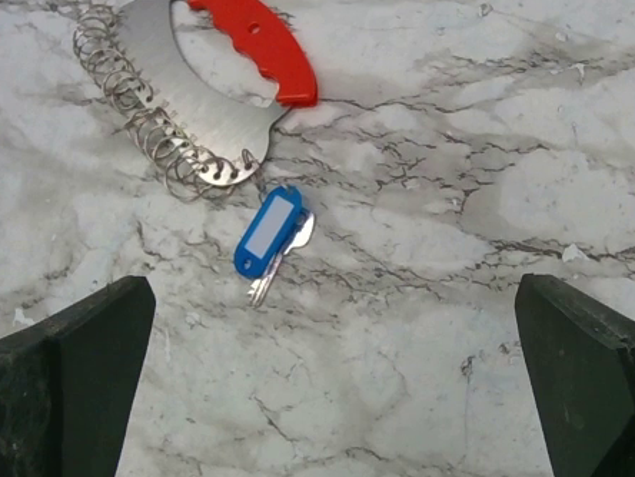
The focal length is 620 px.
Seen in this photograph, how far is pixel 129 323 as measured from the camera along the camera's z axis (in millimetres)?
138

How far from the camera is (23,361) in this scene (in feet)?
0.319

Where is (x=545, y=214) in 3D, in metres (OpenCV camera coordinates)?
(0.101, -0.011, 0.268)

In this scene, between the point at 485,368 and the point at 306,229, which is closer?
the point at 485,368

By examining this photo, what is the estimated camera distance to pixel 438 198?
0.285m

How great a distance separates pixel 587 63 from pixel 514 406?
0.529 ft

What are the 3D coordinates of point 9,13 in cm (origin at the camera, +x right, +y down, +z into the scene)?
(-20.0, -14.6, 41.0)

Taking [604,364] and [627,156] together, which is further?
[627,156]

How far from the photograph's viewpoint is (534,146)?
0.911ft

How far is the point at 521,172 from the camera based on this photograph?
27.6 cm

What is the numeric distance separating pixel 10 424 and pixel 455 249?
212mm

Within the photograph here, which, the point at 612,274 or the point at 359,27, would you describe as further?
the point at 359,27

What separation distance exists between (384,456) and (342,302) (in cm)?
6.8

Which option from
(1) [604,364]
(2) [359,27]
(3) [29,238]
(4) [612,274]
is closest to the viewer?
(1) [604,364]

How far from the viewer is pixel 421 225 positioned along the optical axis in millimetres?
284

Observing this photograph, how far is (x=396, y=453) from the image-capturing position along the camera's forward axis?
259 mm

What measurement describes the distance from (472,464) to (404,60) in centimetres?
19.3

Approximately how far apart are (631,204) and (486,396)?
10.3 centimetres

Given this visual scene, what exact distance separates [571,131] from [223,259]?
176 millimetres

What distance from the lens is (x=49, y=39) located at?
1.284 feet

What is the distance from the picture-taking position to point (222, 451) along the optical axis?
0.283 metres

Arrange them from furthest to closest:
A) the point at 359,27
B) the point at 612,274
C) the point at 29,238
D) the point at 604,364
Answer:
1. the point at 29,238
2. the point at 359,27
3. the point at 612,274
4. the point at 604,364

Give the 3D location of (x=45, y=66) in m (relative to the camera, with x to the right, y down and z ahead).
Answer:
(-0.165, -0.105, 0.385)
